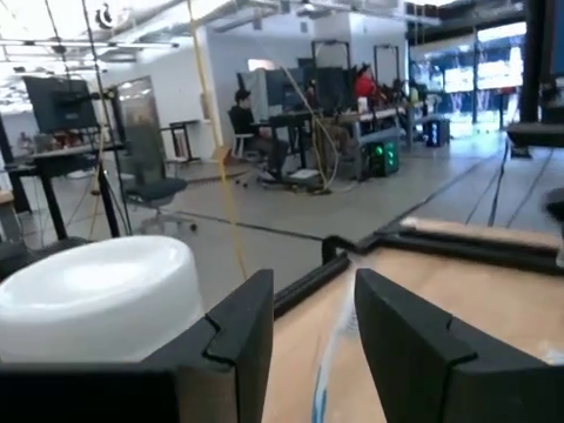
> To center the white cap at (x=100, y=303) on the gripper's axis, what sideways and vertical motion is required? Give it in m. Use signs: + is right and down.
[-0.089, +0.040]
> Which way should the end effector shift to line up with the plastic-wrapped toothbrush at (x=346, y=328), left or right?
right
> camera image wise should i go up or down to be aiming at the plastic-wrapped toothbrush at (x=346, y=328)
down
> In gripper-forward terms, how far away is the white cap at (x=100, y=303) from the tips? Give it in m.
0.049
